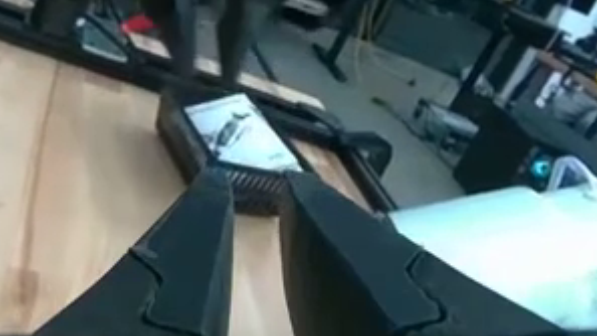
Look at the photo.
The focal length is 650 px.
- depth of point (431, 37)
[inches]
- 189.3 in.
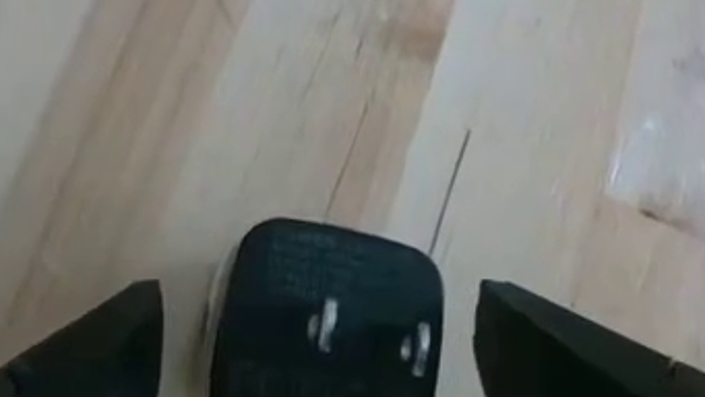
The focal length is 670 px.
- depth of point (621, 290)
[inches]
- 6.1 in.
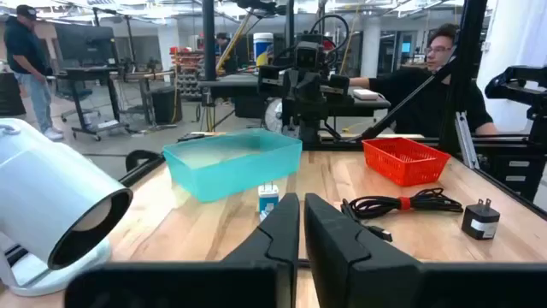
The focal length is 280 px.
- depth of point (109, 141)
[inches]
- 128.3 in.
